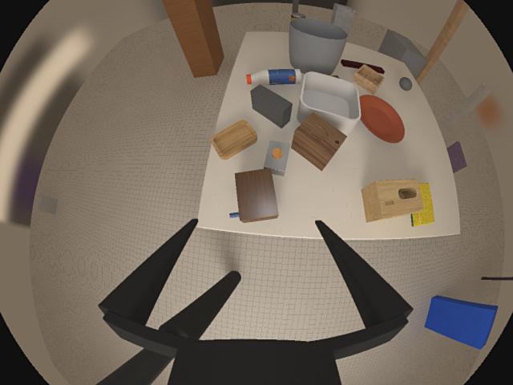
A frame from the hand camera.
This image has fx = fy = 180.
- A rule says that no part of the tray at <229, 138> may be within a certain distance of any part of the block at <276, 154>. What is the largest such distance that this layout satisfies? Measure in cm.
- 3 cm.
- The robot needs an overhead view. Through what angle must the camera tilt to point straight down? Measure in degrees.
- 15°.
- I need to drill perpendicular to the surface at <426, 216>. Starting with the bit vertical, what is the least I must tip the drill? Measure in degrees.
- 0°.
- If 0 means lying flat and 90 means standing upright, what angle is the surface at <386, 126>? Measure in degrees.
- 0°.
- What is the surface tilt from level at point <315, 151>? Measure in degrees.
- 90°.
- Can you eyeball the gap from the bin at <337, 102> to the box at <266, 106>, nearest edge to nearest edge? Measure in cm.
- 2 cm.
